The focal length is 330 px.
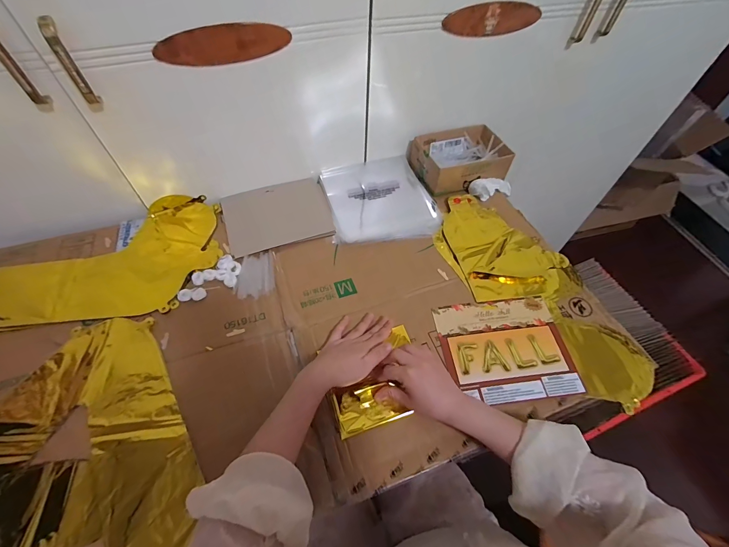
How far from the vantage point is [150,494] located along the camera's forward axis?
0.39 meters

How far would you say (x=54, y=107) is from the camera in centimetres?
49.1

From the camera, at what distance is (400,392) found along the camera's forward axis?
0.45 m

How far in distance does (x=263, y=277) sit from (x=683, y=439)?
1.66 m

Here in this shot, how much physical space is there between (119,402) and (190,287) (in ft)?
0.63

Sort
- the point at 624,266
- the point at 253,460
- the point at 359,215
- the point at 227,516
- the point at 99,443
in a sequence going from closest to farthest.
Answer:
the point at 227,516, the point at 253,460, the point at 99,443, the point at 359,215, the point at 624,266

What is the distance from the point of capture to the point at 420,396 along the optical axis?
42.8 centimetres

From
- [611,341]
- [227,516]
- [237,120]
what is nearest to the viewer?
[227,516]

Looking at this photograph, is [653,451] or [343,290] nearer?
[343,290]

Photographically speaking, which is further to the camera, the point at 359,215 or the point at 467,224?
the point at 359,215

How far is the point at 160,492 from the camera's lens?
0.39 meters

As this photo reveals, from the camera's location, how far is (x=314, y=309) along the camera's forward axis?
0.55 metres

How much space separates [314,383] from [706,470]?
5.410 feet

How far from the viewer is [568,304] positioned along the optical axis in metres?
0.58

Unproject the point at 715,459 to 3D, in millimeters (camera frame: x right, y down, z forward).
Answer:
(1267, 669, 1189)

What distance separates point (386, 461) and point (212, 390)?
0.26 metres

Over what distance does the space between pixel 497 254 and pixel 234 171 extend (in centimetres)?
55.8

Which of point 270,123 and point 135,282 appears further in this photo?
point 270,123

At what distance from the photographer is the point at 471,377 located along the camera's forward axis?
1.613 feet

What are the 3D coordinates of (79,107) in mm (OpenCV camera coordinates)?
(-430, -250, 497)

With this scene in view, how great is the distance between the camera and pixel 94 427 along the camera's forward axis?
42.8 centimetres

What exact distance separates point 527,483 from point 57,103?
2.669ft

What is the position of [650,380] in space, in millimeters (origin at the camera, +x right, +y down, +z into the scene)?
(443, 166, 511)
